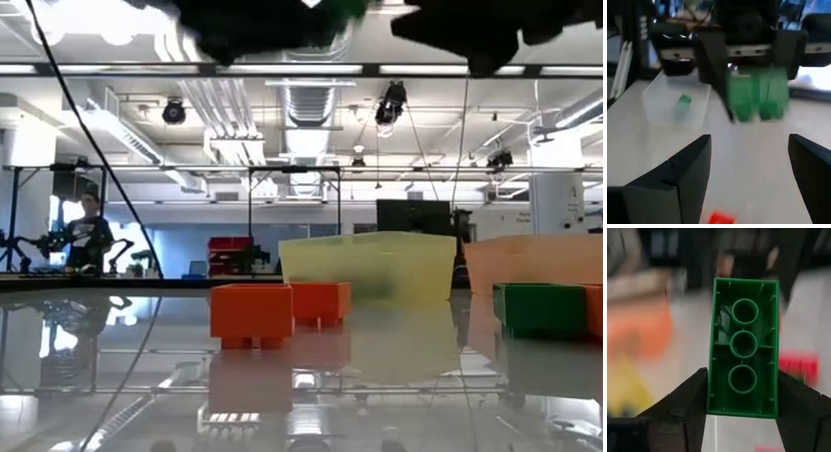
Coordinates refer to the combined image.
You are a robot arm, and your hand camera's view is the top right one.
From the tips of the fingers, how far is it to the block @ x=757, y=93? That's about 4.1 centimetres.
